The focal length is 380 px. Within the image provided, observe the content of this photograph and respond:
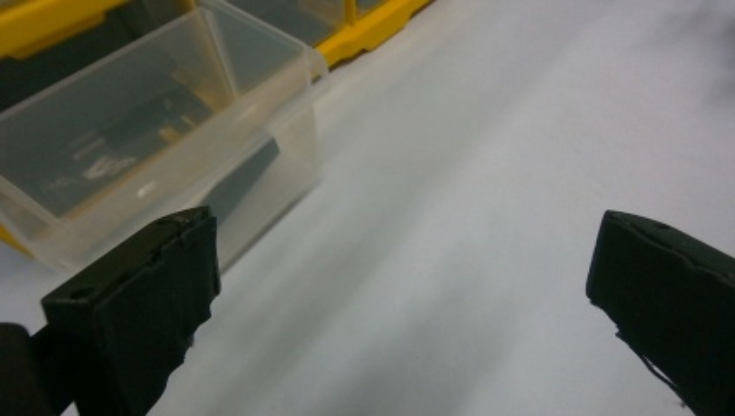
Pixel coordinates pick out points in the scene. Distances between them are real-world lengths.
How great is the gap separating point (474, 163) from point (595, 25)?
214mm

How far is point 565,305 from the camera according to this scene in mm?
199

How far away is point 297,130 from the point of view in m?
0.18

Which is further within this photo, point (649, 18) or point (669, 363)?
point (649, 18)

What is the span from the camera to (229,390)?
0.17 metres

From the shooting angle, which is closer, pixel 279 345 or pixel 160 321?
pixel 160 321

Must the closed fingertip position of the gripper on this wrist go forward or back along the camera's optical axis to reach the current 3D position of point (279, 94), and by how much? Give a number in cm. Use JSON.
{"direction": "forward", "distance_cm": 3.7}

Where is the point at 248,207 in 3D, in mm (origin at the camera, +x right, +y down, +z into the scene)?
(-63, -1, 200)

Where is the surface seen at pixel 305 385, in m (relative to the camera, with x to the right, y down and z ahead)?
(-0.029, 0.084, 0.177)

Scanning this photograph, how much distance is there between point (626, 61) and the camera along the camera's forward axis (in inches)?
12.31

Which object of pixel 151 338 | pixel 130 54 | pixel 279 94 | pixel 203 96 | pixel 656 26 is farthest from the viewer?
pixel 656 26

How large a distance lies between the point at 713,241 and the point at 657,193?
0.129 feet

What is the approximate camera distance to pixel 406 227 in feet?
0.74

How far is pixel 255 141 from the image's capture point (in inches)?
6.00

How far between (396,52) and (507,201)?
16.4 centimetres

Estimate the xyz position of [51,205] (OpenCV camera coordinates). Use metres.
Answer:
(-0.162, -0.002, 0.191)

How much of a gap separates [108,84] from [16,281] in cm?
12.4

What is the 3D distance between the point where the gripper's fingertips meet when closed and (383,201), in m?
0.12

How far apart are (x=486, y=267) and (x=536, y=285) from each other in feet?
0.09

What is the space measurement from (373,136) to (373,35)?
0.10 meters

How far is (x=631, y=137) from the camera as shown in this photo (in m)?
0.27

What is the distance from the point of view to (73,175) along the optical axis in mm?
193

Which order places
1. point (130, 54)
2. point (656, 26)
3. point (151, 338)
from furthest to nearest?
point (656, 26), point (130, 54), point (151, 338)

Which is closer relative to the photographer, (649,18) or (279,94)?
(279,94)

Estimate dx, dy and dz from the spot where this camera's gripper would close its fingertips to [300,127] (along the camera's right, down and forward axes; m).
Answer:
(-0.042, -0.047, 0.070)

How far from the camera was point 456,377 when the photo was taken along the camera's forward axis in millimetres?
180

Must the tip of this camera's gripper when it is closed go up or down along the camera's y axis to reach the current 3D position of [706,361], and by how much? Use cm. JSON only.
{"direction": "down", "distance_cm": 1.9}
